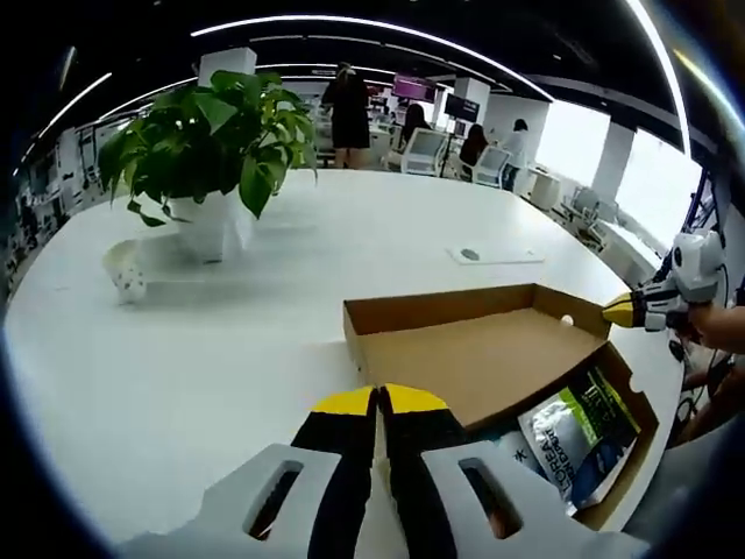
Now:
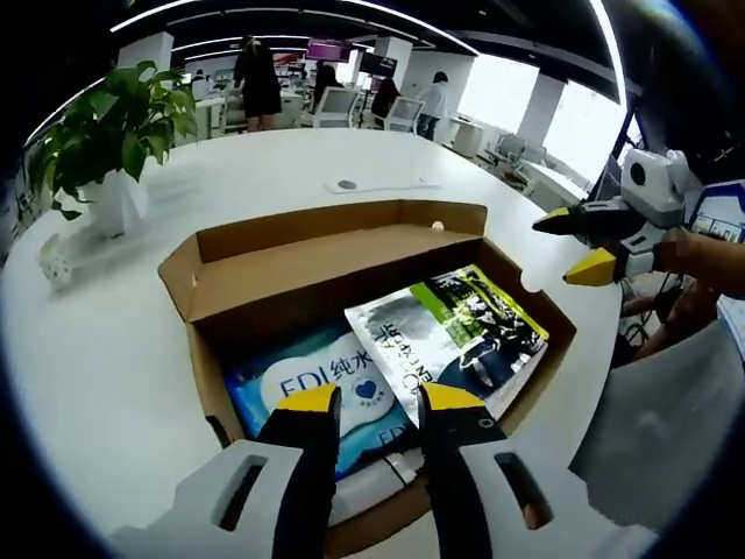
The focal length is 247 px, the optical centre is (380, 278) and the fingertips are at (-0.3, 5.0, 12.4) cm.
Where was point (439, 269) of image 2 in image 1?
[577, 373]
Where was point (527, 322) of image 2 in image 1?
[629, 419]
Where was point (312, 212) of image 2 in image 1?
[459, 294]
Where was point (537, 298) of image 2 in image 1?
[638, 398]
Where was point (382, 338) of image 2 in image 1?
[544, 441]
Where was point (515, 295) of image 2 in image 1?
[622, 394]
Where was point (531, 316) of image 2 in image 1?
[631, 413]
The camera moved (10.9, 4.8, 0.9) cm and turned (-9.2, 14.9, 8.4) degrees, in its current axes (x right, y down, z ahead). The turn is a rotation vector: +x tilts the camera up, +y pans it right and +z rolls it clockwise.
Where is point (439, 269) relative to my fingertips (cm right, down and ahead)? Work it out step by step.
In image 1: (577, 373)
Lens distortion: too large to triangulate
Estimated depth ≈ 24.6 cm
Right of the camera = (x - centre x) * depth / focal length = (439 - 380) * 24.6 / 247 = 5.9 cm
Down from the camera = (y - centre y) * depth / focal length = (269 - 278) * 24.6 / 247 = -0.9 cm
From the fingertips = (right, down, depth) - fingertips = (5.9, -0.9, 24.6) - (-0.3, 5.0, 12.4) = (6.2, -5.9, 12.2) cm
If I closed now, would that point be between the fingertips? no
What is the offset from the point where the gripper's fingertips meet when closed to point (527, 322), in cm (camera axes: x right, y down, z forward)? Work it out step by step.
In image 1: (629, 419)
Lens distortion: too large to triangulate
Estimated depth ≈ 21.0 cm
Right of the camera ≈ 14.6 cm
Down from the camera ≈ 4.3 cm
From the fingertips = (right, down, depth) - fingertips = (14.6, 4.3, 21.0) - (-0.3, 5.0, 12.4) = (14.9, -0.7, 8.6) cm
If I closed now, would that point be between the fingertips? no
